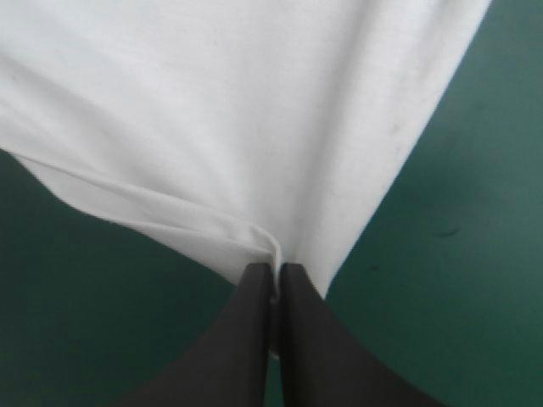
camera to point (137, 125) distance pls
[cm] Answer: About 15 cm
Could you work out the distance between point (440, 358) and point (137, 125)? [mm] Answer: About 150 mm
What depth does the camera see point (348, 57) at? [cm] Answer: About 14 cm
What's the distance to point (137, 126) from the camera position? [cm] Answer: About 15 cm
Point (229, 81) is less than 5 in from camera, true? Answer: No
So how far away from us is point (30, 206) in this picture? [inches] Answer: About 7 in
